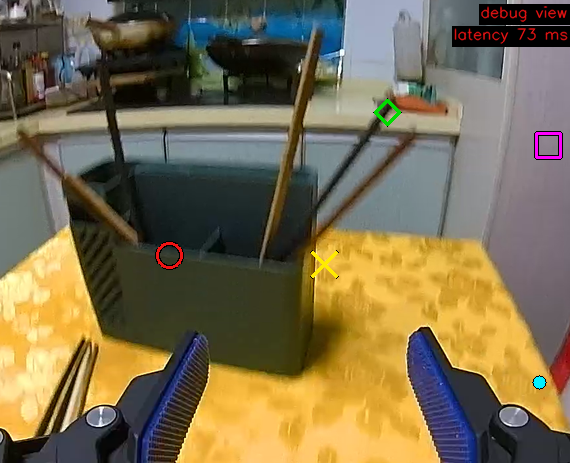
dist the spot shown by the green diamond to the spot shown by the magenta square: 22.9 inches
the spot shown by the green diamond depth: 10.6 inches
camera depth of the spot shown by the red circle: 11.8 inches
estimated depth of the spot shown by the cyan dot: 11.9 inches
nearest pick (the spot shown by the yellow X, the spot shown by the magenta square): the spot shown by the yellow X
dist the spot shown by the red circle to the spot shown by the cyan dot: 13.5 inches
